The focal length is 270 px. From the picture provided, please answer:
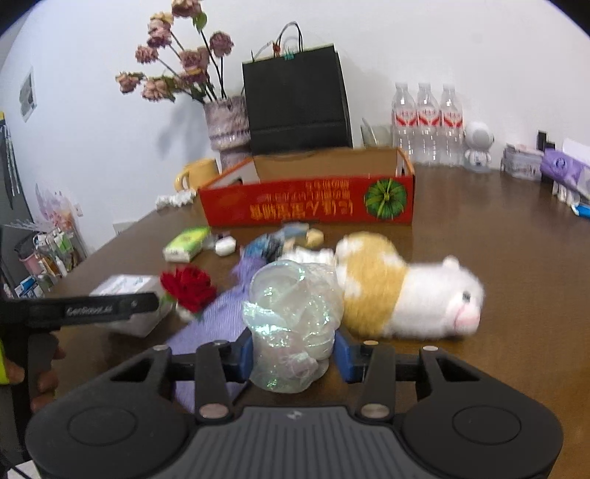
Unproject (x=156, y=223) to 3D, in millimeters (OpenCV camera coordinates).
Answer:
(-304, -91, 540)

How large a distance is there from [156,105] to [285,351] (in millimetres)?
1061

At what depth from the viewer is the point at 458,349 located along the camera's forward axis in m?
0.175

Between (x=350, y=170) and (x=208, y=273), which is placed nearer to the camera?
(x=208, y=273)

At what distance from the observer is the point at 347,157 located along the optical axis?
52.8cm

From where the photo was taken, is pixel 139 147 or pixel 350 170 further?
pixel 139 147

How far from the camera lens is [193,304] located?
23.1cm

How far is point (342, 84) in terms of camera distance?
0.539 metres

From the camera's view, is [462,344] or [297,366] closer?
[297,366]

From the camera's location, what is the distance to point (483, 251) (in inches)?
10.76

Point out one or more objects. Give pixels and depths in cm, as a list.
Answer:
- plush alpaca (405,294): 17.2 cm
- crumpled iridescent plastic wrap (291,317): 12.0 cm

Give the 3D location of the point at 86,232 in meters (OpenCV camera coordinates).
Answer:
(-1.333, -0.211, 1.371)

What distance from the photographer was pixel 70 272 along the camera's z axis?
42.2cm

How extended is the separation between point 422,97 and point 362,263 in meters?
0.614

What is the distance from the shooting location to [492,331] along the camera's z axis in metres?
0.179

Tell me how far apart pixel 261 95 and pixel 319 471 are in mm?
730

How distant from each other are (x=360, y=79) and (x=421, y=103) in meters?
0.173

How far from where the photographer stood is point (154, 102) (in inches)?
31.11
